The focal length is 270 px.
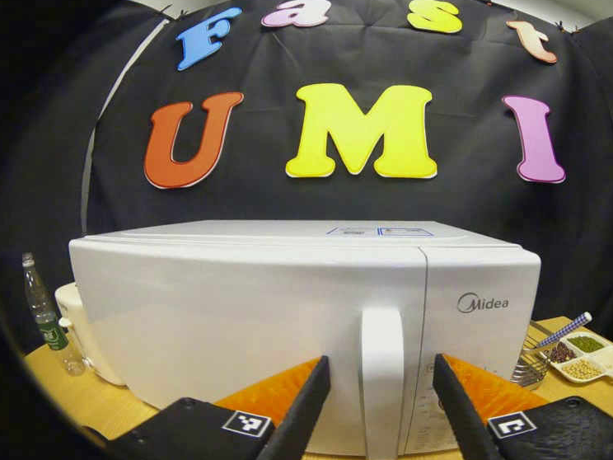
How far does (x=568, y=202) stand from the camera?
0.410 metres

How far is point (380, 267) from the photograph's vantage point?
0.118 m

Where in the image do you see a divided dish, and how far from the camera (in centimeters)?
[589, 356], 17.0 centimeters

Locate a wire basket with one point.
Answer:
(533, 358)

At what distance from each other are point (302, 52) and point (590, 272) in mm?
1067

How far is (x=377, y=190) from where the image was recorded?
21.32 inches

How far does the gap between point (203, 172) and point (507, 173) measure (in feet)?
2.355

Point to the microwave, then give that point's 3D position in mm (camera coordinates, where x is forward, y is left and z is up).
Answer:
(301, 329), at (128, 5, -57)

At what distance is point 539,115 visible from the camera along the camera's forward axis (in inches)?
16.31

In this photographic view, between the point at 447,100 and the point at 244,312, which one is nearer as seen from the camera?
the point at 244,312

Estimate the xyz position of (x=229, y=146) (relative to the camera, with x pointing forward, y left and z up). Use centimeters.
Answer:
(60.3, 20.1, 22.7)

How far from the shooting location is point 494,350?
0.102 m

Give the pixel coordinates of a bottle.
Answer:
(41, 312)

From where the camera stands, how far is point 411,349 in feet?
0.377

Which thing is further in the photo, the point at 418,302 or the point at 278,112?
the point at 278,112

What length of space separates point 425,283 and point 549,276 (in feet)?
2.063

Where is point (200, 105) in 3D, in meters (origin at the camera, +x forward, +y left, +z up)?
(0.620, 0.325, 0.384)

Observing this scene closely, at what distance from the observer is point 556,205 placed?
16.62 inches

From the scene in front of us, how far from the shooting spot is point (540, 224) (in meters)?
0.438

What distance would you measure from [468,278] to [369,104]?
0.572 metres

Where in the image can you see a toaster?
(77, 329)

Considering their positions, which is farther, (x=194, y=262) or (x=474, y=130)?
(x=474, y=130)
